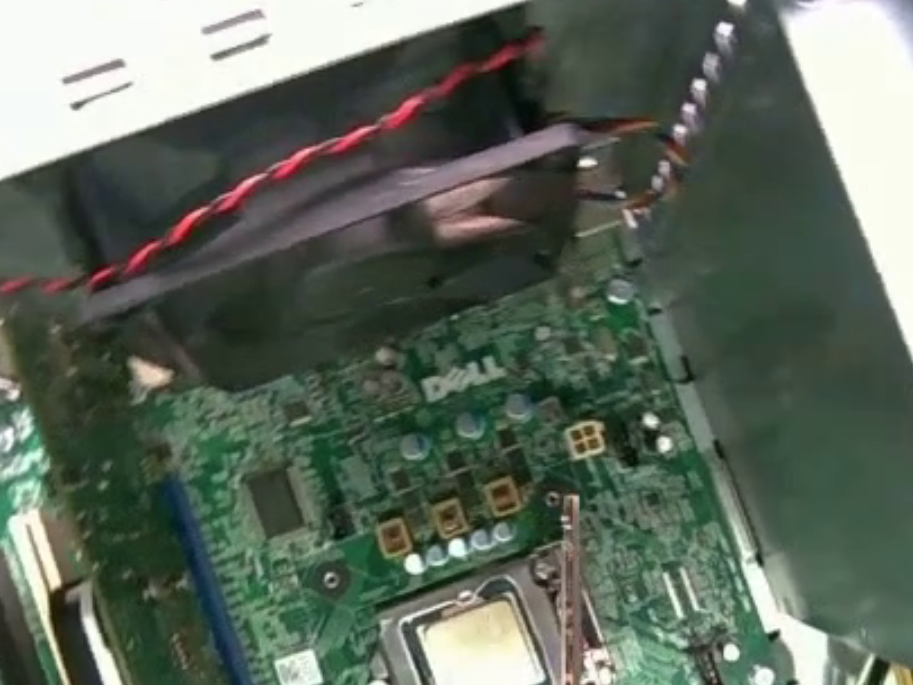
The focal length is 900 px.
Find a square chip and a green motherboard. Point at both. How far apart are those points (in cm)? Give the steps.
Square chip: pixel (271, 487), depth ≈ 28.6 cm
Green motherboard: pixel (373, 496), depth ≈ 28.8 cm
Offset in the image plane ≈ 3.2 cm
Depth offset = 28.8 - 28.6 = 0.2 cm
Total distance = sqrt(offset in the image plane^2 + depth offset^2) = sqrt(3.2^2 + 0.2^2) = 3.2 cm
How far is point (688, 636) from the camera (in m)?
0.288
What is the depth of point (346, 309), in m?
0.201
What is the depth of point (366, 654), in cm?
28.6
